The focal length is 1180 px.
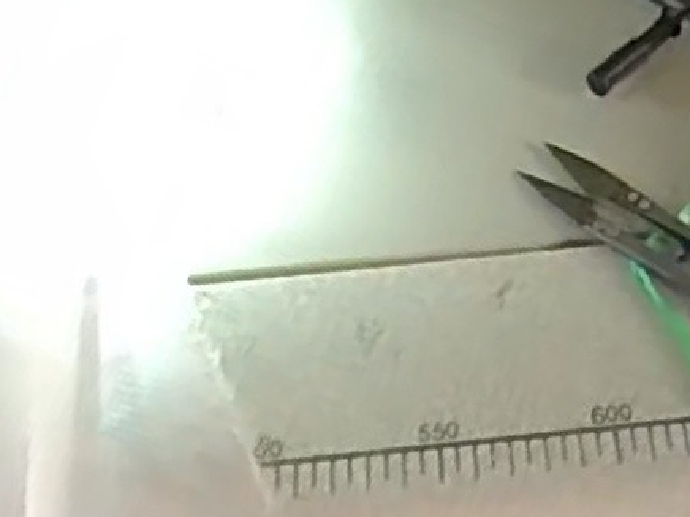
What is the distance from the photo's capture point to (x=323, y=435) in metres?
0.34

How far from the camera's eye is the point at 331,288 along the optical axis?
0.37m

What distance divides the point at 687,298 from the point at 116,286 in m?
0.17

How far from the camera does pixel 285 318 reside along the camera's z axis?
1.194 ft

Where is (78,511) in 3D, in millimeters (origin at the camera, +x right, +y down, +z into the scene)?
(-69, 68, 332)

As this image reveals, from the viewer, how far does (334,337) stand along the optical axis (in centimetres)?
35.9

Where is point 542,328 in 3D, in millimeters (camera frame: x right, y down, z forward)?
(59, 21, 351)

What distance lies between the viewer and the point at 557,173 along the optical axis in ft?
1.26

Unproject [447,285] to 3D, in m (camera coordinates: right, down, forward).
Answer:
(0.032, 0.008, 0.366)

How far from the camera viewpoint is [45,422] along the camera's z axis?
0.32 m

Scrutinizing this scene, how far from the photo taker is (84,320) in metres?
0.36

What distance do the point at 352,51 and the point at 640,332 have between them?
156mm

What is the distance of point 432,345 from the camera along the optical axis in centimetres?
35.4

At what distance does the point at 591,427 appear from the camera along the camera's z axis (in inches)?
12.94

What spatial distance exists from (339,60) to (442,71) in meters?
0.04

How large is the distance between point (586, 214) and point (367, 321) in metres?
0.08

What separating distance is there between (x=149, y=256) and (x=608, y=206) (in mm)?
143
